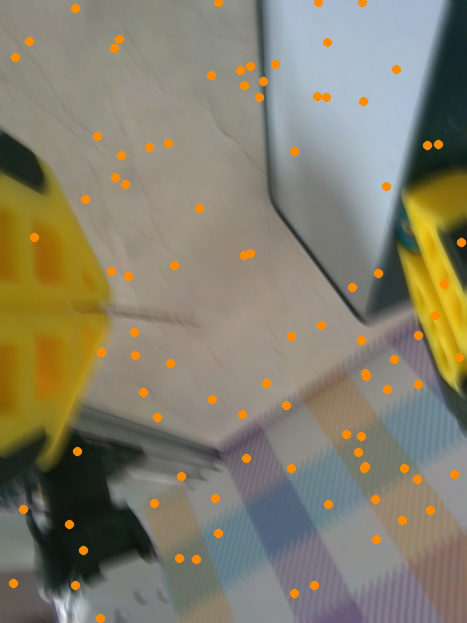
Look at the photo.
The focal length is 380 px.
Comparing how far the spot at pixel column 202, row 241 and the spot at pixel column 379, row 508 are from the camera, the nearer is the spot at pixel column 202, row 241.
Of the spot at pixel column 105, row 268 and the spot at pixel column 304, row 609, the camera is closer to the spot at pixel column 105, row 268.
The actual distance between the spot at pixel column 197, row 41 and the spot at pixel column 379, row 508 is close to 612 mm.
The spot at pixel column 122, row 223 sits 243 mm from the camera.
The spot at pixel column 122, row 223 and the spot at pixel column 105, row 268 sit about 37 mm from each other.
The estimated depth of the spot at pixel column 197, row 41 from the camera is 187 mm.
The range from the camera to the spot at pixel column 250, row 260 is 321 mm.
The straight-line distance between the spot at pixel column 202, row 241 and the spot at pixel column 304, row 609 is 556 mm.
